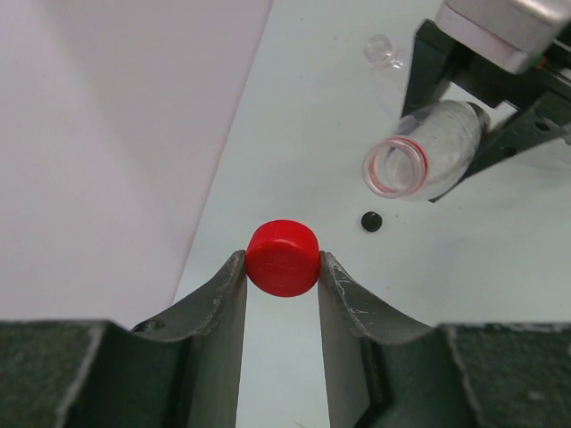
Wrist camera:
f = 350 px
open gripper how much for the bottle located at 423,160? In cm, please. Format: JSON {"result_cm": 5.2}
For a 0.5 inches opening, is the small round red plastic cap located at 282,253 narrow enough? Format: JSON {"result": false}
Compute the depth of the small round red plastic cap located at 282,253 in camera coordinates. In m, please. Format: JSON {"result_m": 0.134}
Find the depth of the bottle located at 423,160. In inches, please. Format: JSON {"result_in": 7.3}
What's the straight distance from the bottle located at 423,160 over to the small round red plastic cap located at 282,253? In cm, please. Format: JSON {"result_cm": 10.0}
